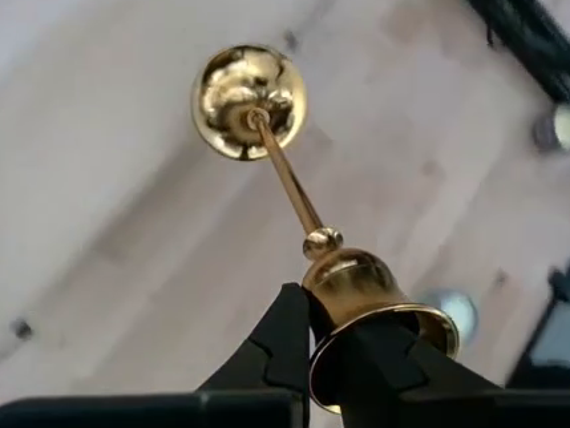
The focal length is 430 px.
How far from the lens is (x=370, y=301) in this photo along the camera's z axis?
0.09 metres

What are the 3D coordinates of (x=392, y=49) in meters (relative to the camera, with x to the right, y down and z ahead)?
(0.133, -0.202, 0.537)

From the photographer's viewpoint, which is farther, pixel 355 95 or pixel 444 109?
pixel 444 109

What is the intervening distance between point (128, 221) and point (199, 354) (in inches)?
5.89

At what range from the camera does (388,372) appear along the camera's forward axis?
2.50 inches

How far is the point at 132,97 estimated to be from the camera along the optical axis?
0.914 ft

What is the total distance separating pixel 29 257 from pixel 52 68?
0.12 meters

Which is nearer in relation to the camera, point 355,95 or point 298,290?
point 298,290

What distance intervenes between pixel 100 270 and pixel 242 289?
0.14m

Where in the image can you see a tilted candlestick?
[278,168]

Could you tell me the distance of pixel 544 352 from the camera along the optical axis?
62.4 cm

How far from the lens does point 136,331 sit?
40.7 centimetres

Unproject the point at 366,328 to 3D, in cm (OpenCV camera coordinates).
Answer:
(1.5, 2.1, 7.9)

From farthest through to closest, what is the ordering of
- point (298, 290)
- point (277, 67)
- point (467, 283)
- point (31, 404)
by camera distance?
point (467, 283) > point (277, 67) > point (298, 290) > point (31, 404)

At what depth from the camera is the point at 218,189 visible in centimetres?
44.5

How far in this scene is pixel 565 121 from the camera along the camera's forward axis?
58.9 cm

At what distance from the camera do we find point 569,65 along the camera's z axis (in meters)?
0.58

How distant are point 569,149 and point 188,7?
54.3 cm
